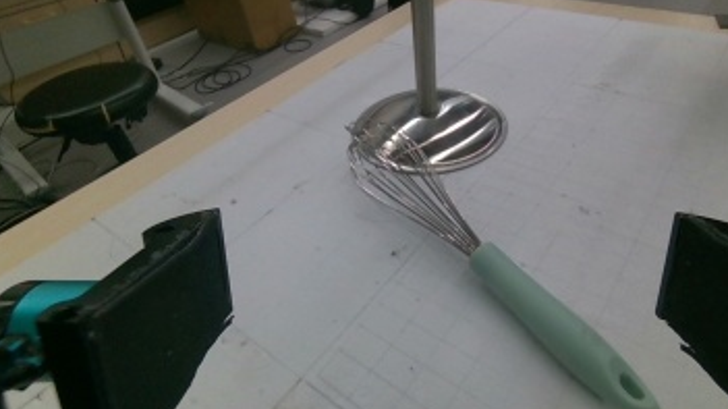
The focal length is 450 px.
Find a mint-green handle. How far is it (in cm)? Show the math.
Location: (561, 331)
Edge pixels: (551, 352), (581, 321)
Size in the image = √((581 - 551)² + (352 - 321)²) = 43 px
Physical size ≈ 2.4 cm
Depth = focal length × physical size / size in the image = 450 × 2.4 / 43 = 25.1 cm
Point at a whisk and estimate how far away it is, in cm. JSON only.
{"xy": [411, 194], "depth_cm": 36.9}
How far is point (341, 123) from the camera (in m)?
0.46
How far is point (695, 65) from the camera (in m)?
0.49
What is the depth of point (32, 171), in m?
1.48
